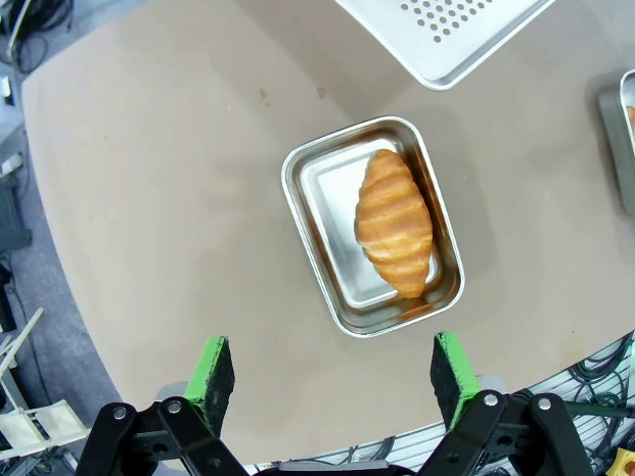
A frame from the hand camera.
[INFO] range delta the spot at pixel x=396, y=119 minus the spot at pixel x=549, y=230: -6.1 centimeters
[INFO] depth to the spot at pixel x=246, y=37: 34.4 centimeters
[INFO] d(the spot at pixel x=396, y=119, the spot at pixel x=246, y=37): 18.2 centimeters
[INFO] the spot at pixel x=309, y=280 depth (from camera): 38.5 centimeters
